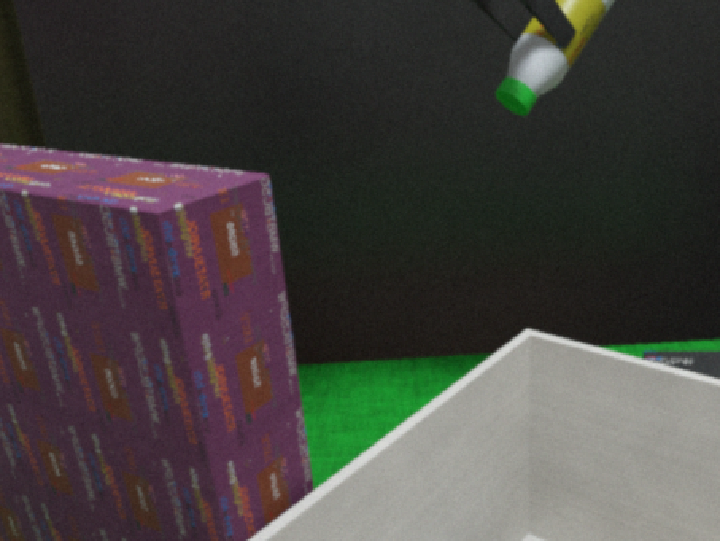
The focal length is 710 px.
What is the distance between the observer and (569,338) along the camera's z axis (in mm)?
983

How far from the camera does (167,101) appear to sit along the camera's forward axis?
2.966 ft

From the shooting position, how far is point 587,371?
1.408ft

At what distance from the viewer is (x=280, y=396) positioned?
310 millimetres

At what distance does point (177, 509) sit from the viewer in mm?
306

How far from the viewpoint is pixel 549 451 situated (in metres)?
0.47

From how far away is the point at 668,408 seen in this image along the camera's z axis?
0.40 metres

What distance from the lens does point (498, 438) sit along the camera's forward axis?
0.44 meters

